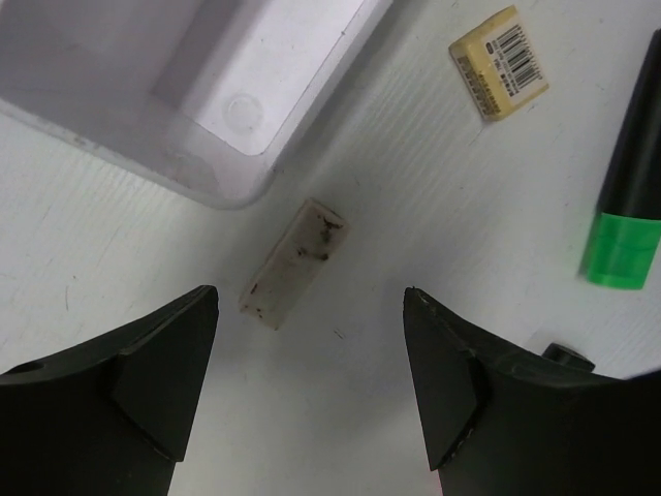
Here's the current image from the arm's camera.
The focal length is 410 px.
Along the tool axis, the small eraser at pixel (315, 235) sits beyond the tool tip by 23 millimetres.
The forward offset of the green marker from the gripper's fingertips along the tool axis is 29 millimetres.
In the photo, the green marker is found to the right of the gripper.
